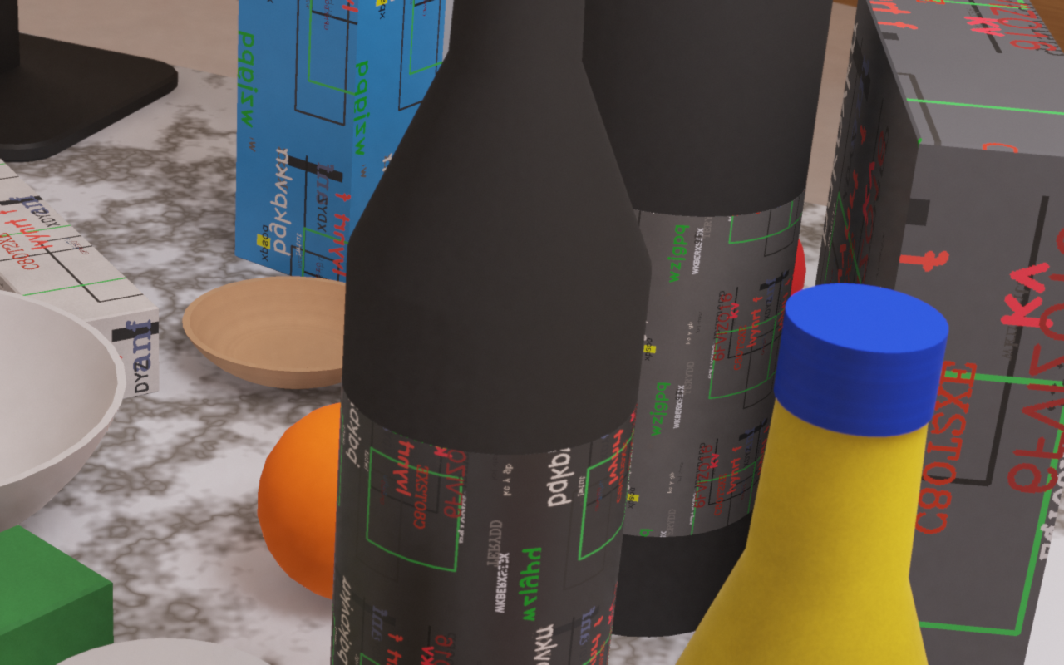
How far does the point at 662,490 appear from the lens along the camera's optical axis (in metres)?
0.653

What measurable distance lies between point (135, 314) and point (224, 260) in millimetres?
149

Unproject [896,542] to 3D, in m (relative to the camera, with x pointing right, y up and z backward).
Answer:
(0.069, -0.039, -0.373)

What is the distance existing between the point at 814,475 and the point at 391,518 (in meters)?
0.154

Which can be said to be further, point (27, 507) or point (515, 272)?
point (27, 507)

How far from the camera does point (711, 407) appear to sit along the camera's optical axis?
64.4 centimetres

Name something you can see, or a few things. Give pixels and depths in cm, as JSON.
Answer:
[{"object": "bowl", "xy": [273, 330], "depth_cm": 86.3}]

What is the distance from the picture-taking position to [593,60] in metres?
0.604

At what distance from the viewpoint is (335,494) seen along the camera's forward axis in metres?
0.647

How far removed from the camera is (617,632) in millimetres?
678

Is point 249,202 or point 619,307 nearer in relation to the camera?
point 619,307

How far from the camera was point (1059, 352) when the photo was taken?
0.572 meters

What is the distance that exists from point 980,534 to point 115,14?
3004 mm

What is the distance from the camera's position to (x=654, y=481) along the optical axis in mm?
652

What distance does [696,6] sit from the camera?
0.584 m

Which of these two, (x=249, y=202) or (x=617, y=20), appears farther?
(x=249, y=202)

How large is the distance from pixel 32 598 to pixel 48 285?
9.52 inches

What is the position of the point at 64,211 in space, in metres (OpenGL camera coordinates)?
(-0.230, 0.059, -0.976)
